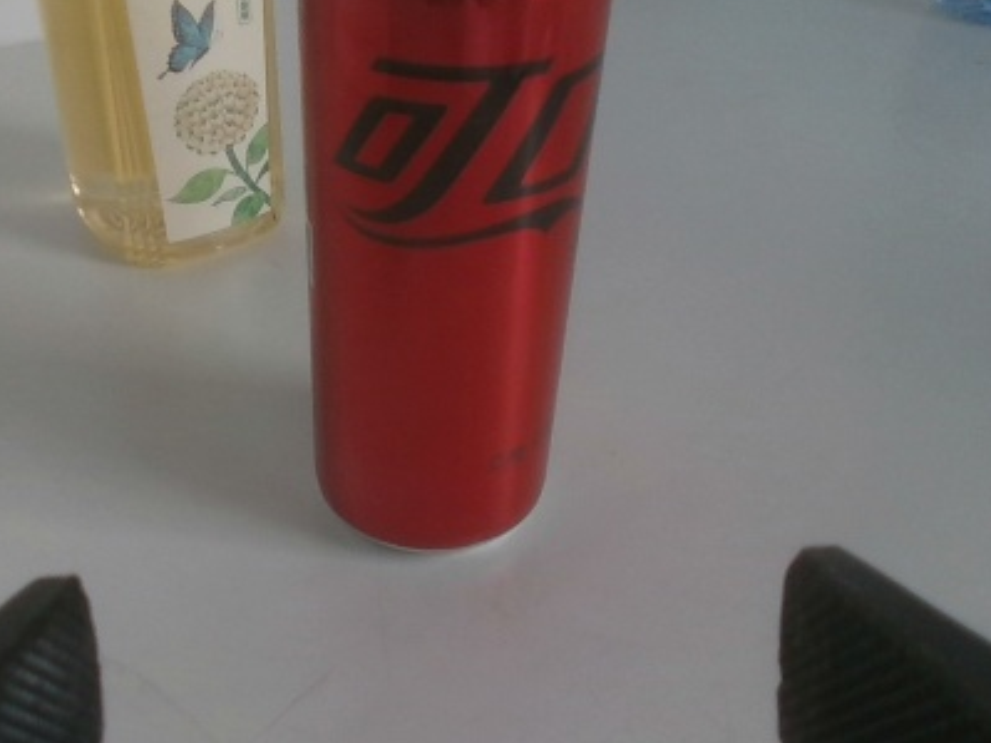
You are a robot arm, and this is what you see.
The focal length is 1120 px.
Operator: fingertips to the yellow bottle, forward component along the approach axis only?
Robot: 223 millimeters.
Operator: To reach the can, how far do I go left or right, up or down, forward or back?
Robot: Right 4 millimeters, up 20 millimeters and forward 99 millimeters.
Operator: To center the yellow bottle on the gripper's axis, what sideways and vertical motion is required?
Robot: Left 72 millimeters and up 31 millimeters.
